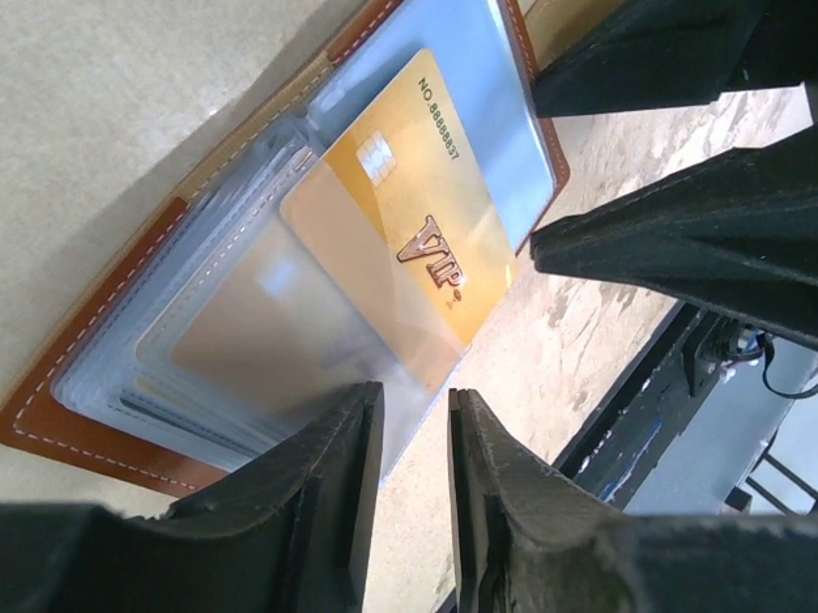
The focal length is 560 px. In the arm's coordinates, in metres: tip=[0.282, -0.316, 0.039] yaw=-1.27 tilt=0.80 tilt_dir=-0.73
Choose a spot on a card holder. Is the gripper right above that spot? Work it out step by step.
Card holder: at (35, 426)
Spot straight below the gripper: (385, 377)
Offset right in the picture ~ -0.077 m
Offset up in the picture ~ 0.014 m, ignoring height (the point only appears below the landing spot because of the viewpoint)
Picture right, in the arm's axes = (cos(yaw), sin(yaw)) = (cos(-1.27), sin(-1.27)) = (0.296, -0.955)
Picture up, in the arm's axes = (-sin(yaw), cos(yaw)) = (0.955, 0.296)
Move = offset right * picture right + offset up * picture up = -0.077 * (0.296, -0.955) + 0.014 * (0.955, 0.296) = (-0.009, 0.078) m
Target = tip + move = (0.282, -0.316) + (-0.009, 0.078) = (0.273, -0.238) m
Length of the move = sqrt((-0.009)**2 + 0.078**2) = 0.079 m
Lined up (within 0.02 m)? 0.079 >= 0.02, so no
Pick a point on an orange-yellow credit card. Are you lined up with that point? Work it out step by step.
Orange-yellow credit card: at (390, 211)
Spot straight below the gripper: (385, 377)
Offset right in the picture ~ 0.003 m
Offset up in the picture ~ 0.046 m
Picture right, in the arm's axes = (cos(yaw), sin(yaw)) = (cos(-1.27), sin(-1.27)) = (0.296, -0.955)
Picture up, in the arm's axes = (-sin(yaw), cos(yaw)) = (0.955, 0.296)
Move = offset right * picture right + offset up * picture up = 0.003 * (0.296, -0.955) + 0.046 * (0.955, 0.296) = (0.045, 0.011) m
Target = tip + move = (0.282, -0.316) + (0.045, 0.011) = (0.327, -0.305) m
Length of the move = sqrt(0.045**2 + 0.011**2) = 0.046 m
Lined up (within 0.02 m)? 0.046 >= 0.02, so no
